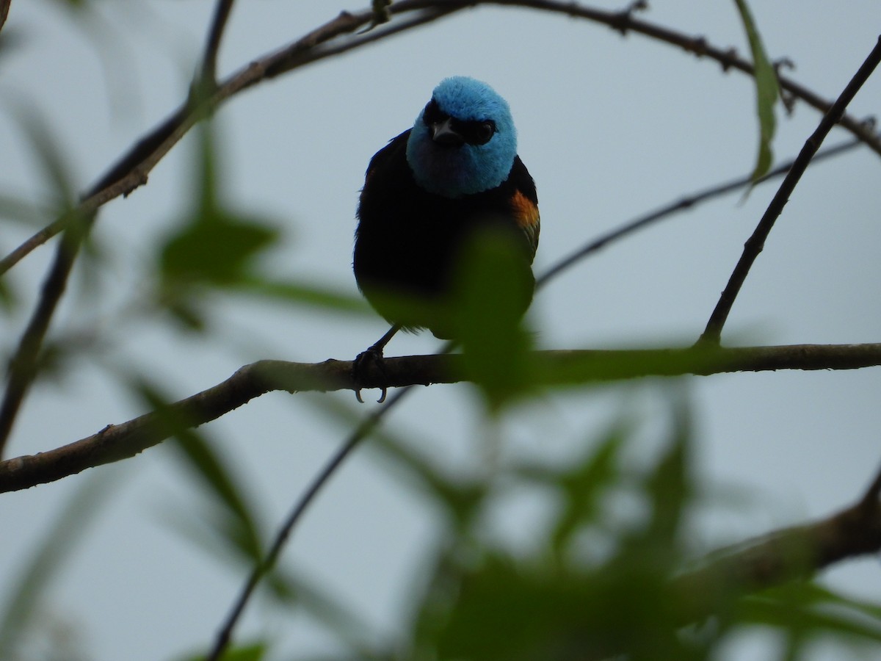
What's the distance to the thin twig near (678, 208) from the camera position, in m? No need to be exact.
0.43 meters, roughly.
